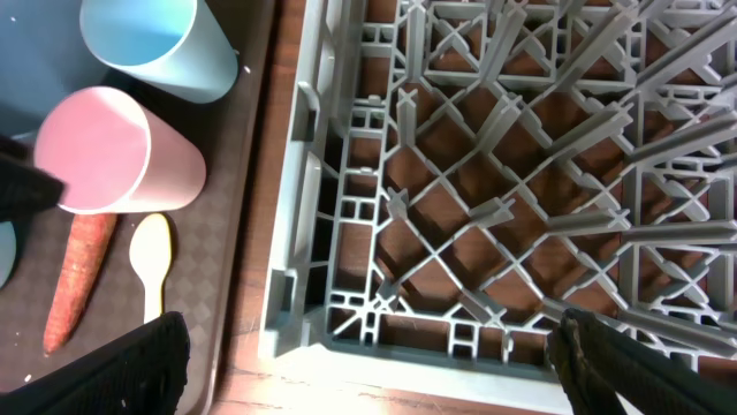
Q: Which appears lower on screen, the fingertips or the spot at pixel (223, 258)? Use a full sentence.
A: The fingertips are lower in the photo.
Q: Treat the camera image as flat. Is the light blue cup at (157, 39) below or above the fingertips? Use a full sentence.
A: In the camera image, the light blue cup at (157, 39) is above the fingertips.
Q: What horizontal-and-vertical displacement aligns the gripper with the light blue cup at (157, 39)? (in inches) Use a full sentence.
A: For the TCP to aim directly at the light blue cup at (157, 39), the required in-plane correction is 6.0 in left and 2.7 in up.
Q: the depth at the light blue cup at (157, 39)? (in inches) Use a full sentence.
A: The estimated depth of the light blue cup at (157, 39) from the camera is 10.6 in.
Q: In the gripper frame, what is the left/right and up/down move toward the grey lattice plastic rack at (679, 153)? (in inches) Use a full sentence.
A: Aligning the claw with the grey lattice plastic rack in the tool frame takes 7.5 in right and 0.3 in up.
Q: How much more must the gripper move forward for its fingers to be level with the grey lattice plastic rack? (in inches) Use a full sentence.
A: The fingertips would come level with the grey lattice plastic rack after a forward move of 5.8 in.
